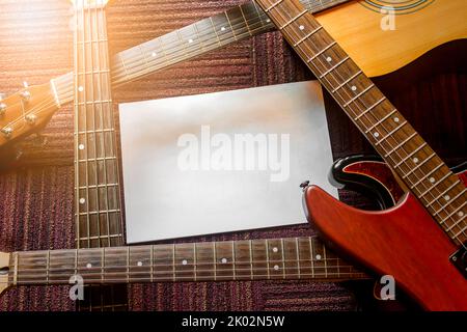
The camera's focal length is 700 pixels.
### How far back from the lens is the guitar fretboard @ <186, 263>?
A: 22.7 cm
B: 43.9 cm
C: 11.7 cm
D: 84.9 cm
D

### How far back from the lens is the point at <16, 12>?
A: 104.4 cm
B: 164.6 cm
A

### How far back from the lens is the point at <36, 168>?
A: 101.0 cm
B: 300.2 cm
C: 208.8 cm
D: 145.2 cm
A

### How far back from the lens is the point at <412, 165>?
A: 57.5 cm
B: 86.8 cm
C: 131.0 cm
B

### How far back from the lens is the point at <325, 252>?
A: 85.4 cm
B: 172.8 cm
C: 42.3 cm
D: 20.9 cm
A

